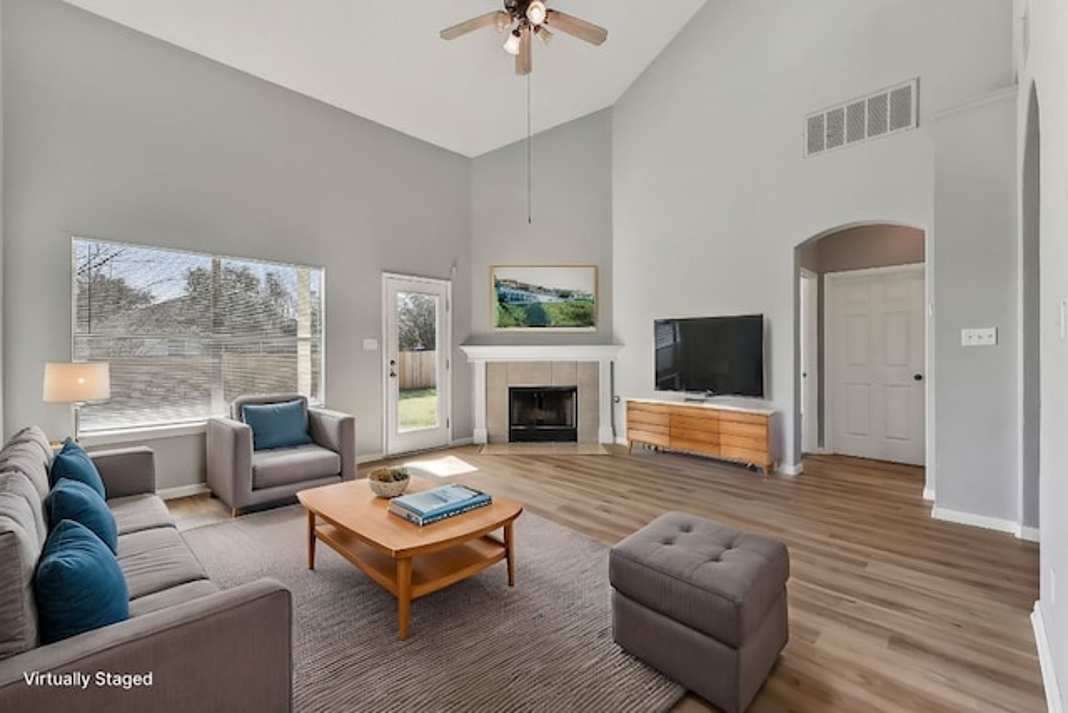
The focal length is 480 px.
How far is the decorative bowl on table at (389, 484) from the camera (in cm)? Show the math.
Opposite edges: (367, 477), (411, 477)
Real span ≈ 24.0 cm
Span in pixels = 411 - 367 = 44 px
Depth = focal length × real span / span in pixels = 480 × 24.0 / 44 = 261.8 cm
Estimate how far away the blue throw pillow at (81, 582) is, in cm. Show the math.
Opposite edges: (65, 520), (65, 639)
Real span ≈ 29.2 cm
Span in pixels = 639 - 520 = 119 px
Depth = focal length × real span / span in pixels = 480 × 29.2 / 119 = 117.8 cm
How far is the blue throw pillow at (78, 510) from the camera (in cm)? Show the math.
Opposite edges: (46, 500), (117, 527)
Real span ≈ 27.0 cm
Span in pixels = √((117 - 46)² + (527 - 500)²) = 76 px
Depth = focal length × real span / span in pixels = 480 × 27.0 / 76 = 170.5 cm
